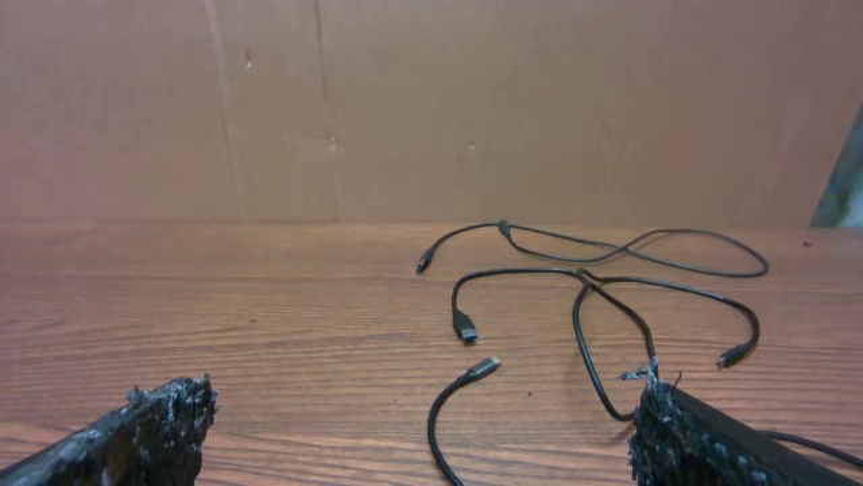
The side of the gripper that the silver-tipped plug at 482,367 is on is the right.
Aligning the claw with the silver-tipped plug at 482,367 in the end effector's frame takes 4.3 centimeters to the right and 17.2 centimeters down.
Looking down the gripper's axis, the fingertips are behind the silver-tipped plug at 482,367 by 21.1 centimeters.
